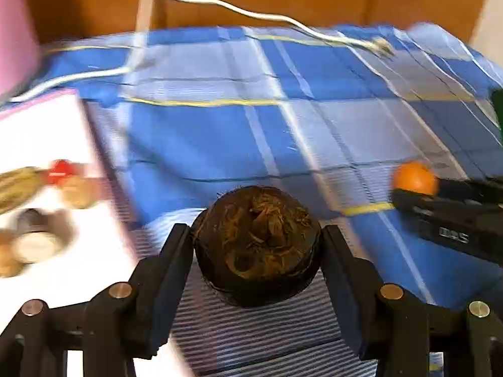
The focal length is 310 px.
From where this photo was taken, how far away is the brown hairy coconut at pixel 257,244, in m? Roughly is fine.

That's 0.10 meters.

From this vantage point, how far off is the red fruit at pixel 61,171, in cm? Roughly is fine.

The depth is 20 centimeters.

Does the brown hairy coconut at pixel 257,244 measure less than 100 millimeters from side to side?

yes

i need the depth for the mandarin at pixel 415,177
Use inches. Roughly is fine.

It's roughly 9 inches from the lens.

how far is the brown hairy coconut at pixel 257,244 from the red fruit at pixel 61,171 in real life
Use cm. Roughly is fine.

I'd say 18 centimeters.

